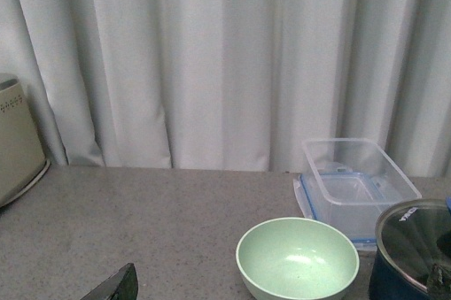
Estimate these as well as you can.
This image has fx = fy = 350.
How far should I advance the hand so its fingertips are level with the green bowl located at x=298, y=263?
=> 26.9 cm
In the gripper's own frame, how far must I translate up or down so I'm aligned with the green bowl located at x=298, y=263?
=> 23.4 cm down
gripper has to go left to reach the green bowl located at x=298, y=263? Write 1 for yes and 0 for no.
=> 0
